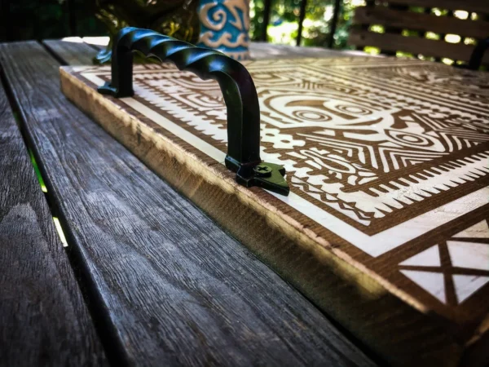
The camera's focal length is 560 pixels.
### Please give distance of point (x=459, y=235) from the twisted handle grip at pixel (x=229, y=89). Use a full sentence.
The distance of point (x=459, y=235) from the twisted handle grip at pixel (x=229, y=89) is about 0.140 m.

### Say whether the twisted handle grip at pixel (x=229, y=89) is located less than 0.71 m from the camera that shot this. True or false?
true

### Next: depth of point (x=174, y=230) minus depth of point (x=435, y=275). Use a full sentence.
Point (x=174, y=230) is farther from the camera than point (x=435, y=275) by 0.053 m.

